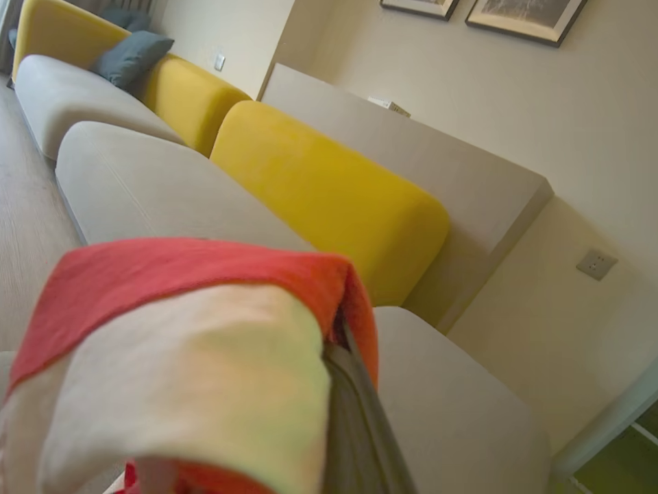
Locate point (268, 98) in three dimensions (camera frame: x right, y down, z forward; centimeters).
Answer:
(-33.6, -81.9, 184.6)

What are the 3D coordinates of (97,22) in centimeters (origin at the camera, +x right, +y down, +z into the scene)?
(-142.1, -138.0, 194.6)

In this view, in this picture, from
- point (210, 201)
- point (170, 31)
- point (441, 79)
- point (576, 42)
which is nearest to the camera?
point (210, 201)

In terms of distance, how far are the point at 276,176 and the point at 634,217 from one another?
1.206 metres

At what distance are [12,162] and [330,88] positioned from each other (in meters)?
1.407

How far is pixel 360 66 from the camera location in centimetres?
192.6

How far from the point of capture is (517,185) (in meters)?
1.068

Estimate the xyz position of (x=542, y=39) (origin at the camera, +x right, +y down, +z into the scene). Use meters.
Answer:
(0.848, -0.825, 1.359)

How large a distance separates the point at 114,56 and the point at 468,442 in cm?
252.6

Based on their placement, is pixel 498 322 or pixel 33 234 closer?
pixel 33 234

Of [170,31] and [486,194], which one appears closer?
[486,194]

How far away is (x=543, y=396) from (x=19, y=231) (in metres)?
1.846

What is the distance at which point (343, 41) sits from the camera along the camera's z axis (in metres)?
1.996

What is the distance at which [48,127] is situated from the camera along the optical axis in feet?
4.045

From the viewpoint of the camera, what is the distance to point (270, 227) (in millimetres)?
1018

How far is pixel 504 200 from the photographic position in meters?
1.086

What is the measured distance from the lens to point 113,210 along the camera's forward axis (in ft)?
2.662

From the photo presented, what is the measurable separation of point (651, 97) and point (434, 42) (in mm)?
921

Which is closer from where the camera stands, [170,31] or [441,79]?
[441,79]

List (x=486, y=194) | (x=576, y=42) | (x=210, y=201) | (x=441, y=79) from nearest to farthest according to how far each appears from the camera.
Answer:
(x=210, y=201)
(x=486, y=194)
(x=576, y=42)
(x=441, y=79)

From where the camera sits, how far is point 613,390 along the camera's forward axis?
111.2 centimetres

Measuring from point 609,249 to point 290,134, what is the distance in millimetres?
1161

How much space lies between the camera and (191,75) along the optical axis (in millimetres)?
1700
